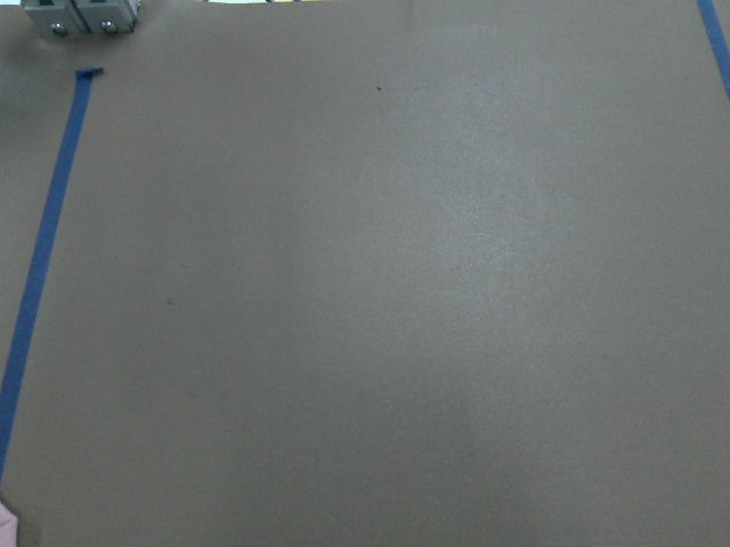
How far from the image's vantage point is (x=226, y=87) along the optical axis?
332 millimetres

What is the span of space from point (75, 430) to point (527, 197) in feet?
0.855

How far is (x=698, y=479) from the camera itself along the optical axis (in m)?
0.235

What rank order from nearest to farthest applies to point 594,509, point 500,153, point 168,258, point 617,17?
point 594,509 → point 168,258 → point 500,153 → point 617,17

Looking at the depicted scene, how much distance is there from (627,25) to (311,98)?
0.697 ft

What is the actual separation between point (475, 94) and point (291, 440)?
0.748 feet

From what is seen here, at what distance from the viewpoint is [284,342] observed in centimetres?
26.6

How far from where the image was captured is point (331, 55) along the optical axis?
13.40 inches

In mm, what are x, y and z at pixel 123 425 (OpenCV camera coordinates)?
(-116, 74, 252)

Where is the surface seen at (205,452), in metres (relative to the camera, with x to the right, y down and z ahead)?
(-0.075, 0.085, 0.246)

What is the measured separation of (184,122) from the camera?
322mm

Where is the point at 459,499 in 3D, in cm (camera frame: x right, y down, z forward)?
(4.1, 10.2, 23.5)

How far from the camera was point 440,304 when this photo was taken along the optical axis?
27.1cm

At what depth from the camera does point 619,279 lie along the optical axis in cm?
27.4

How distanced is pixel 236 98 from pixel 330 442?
215 mm

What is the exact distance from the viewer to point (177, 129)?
0.320 meters

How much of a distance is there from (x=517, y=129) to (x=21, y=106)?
1.010 ft

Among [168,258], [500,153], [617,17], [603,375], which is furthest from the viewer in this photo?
[617,17]

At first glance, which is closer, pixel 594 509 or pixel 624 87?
pixel 594 509

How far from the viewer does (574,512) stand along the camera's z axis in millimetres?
232

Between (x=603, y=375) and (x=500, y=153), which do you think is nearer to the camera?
(x=603, y=375)

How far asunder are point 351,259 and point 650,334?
155mm
